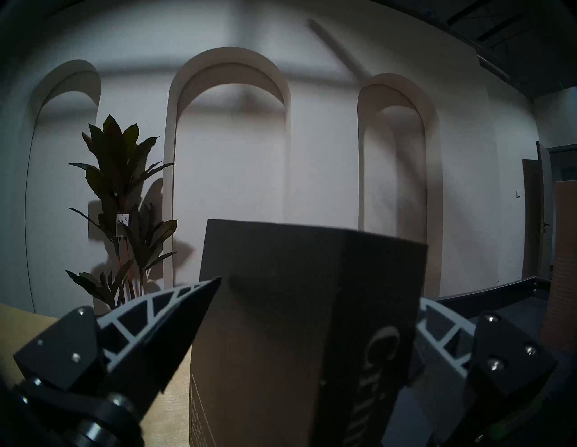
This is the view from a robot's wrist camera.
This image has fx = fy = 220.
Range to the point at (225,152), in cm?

153.9

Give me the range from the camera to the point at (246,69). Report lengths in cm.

154.4

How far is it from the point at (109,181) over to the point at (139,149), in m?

0.223

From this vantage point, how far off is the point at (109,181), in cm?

100.9

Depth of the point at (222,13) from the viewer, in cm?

131.2

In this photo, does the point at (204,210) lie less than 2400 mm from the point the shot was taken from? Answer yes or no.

yes

